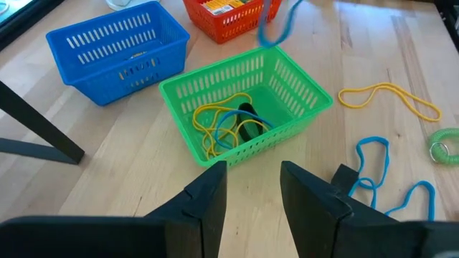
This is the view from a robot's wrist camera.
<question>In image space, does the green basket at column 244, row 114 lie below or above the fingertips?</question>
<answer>Above</answer>
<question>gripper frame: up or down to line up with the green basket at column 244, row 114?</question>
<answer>Down</answer>
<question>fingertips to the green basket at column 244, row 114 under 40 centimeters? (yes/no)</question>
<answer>Yes</answer>
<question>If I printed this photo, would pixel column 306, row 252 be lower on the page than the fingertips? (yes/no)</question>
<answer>Yes</answer>
